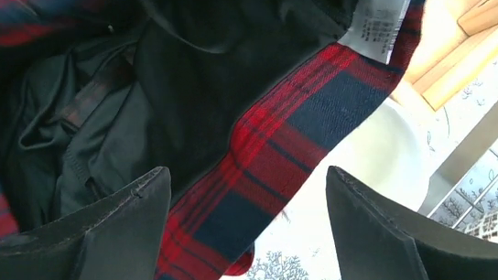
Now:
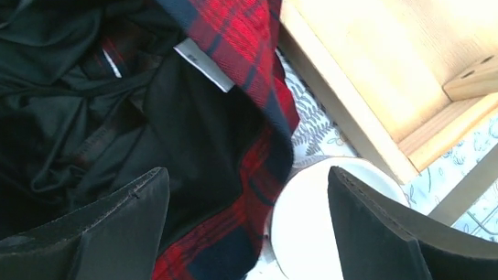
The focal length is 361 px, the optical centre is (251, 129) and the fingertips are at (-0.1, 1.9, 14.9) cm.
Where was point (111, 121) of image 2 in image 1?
[100, 77]
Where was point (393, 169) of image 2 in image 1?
[410, 112]
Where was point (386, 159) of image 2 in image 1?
[402, 103]
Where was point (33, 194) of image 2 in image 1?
[21, 150]
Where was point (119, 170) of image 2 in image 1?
[111, 128]
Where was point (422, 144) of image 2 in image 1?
[437, 79]
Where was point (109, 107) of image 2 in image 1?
[98, 64]
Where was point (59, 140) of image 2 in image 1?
[50, 100]
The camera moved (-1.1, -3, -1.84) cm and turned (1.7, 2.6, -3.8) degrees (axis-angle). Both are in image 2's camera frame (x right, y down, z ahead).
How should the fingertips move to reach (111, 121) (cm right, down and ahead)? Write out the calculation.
Same point in image 1: (100, 77)
Lens distortion: small
Corrected for the turn = (100, 77) rotated by (-1.7, -2.6, 3.8) degrees = (85, 76)
Shift in y = 76 − 121 = -45 px
Pixels from centre = 76 − 129 = -53 px
Depth = (focal length × move down − pixels from centre × move ahead) ÷ shift = (361 × (-3) − (-53) × (-1.84)) ÷ (-45) = (-1083 − 97.52) ÷ (-45) = -1180.52 ÷ (-45) = 26.2 cm
Right of the camera = (x − centre x) × depth ÷ focal length = (111 − 251) × 26.2 ÷ 361 = -10.2 cm
Down from the camera = (y − centre y) × depth ÷ focal length = (121 − 129) × 26.2 ÷ 361 = -0.6 cm
From the fingertips = (right, down, depth) − fingertips = (-10.2, -0.6, 26.2) − (-0.1, 1.9, 14.9) = (-10.1, -2.5, 11.3) cm
Is that point where the fingertips would close? no
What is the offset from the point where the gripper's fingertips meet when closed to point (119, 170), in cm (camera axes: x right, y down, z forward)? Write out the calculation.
Same point in image 1: (111, 128)
Lens distortion: small
Corrected for the turn = (111, 128) rotated by (-1.7, -2.6, 3.8) degrees = (92, 129)
Shift in y = 129 − 170 = -41 px
Pixels from centre = 129 − 129 = 0 px
Depth = (focal length × move down − pixels from centre × move ahead) ÷ shift = (361 × (-3) − 0 × (-1.84)) ÷ (-41) = (-1083 − 0) ÷ (-41) = -1083 ÷ (-41) = 26.4 cm
Right of the camera = (x − centre x) × depth ÷ focal length = (119 − 251) × 26.4 ÷ 361 = -9.7 cm
Down from the camera = (y − centre y) × depth ÷ focal length = (170 − 129) × 26.4 ÷ 361 = 3.0 cm
From the fingertips = (right, down, depth) − fingertips = (-9.7, 3.0, 26.4) − (-0.1, 1.9, 14.9) = (-9.6, 1.1, 11.5) cm
Is that point where the fingertips would close? no
